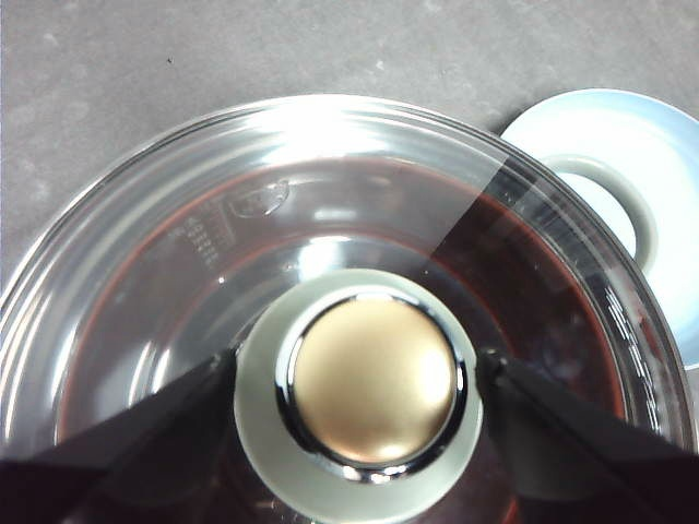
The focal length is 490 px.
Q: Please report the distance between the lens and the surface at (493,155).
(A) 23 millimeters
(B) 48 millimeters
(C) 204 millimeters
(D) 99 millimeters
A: (C)
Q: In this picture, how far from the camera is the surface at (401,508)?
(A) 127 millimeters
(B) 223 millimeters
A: (A)
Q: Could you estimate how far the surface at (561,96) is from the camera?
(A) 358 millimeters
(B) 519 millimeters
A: (A)
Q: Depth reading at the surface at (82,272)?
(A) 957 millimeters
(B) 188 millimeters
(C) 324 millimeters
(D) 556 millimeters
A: (B)
